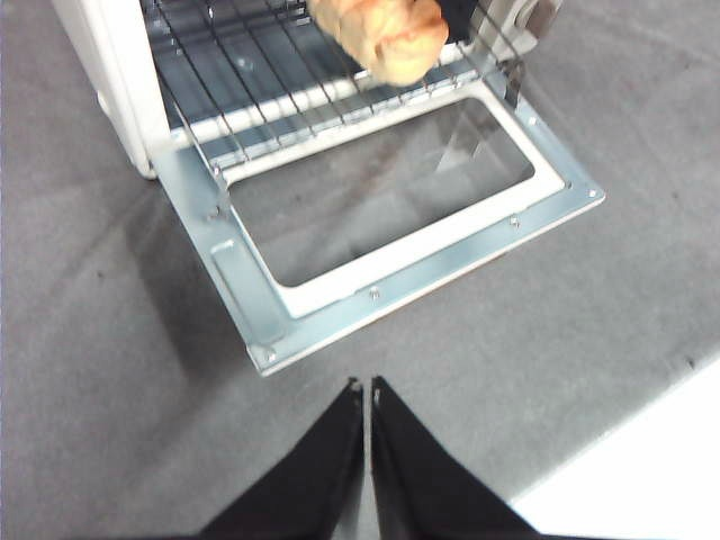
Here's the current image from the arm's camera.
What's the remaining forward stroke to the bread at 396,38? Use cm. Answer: 23.7 centimetres
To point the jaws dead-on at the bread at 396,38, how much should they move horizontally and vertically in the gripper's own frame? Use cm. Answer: 1.8 centimetres to the right, then 9.5 centimetres up
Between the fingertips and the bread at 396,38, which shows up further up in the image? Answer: the bread at 396,38
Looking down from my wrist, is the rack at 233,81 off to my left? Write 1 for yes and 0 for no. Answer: 1
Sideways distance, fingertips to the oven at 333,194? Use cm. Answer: 2.7 centimetres to the left
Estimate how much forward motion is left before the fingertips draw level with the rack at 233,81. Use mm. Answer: 282 millimetres
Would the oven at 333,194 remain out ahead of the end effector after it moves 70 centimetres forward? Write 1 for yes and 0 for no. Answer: 0
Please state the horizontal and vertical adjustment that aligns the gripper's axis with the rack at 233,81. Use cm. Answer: 9.8 centimetres to the left, then 7.0 centimetres up
